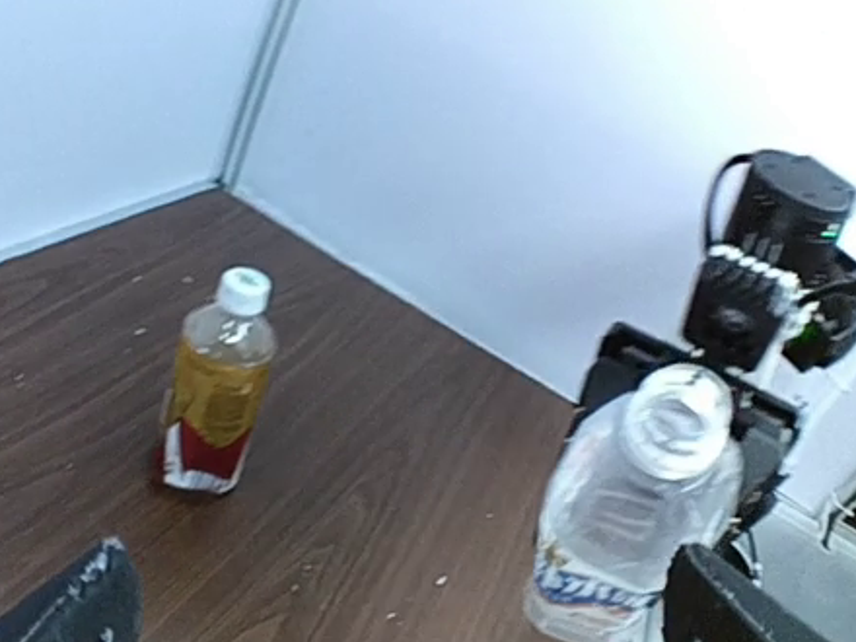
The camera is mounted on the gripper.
Would a small rightward step of the gripper, as seen by the wrist camera, shrink its side-to-side gap to the bottle located at 646,473? yes
Counting items across the picture from one side, which side, left or right, should you count from for the white cap located at 246,288 to be counted after the bottle located at 646,473? right
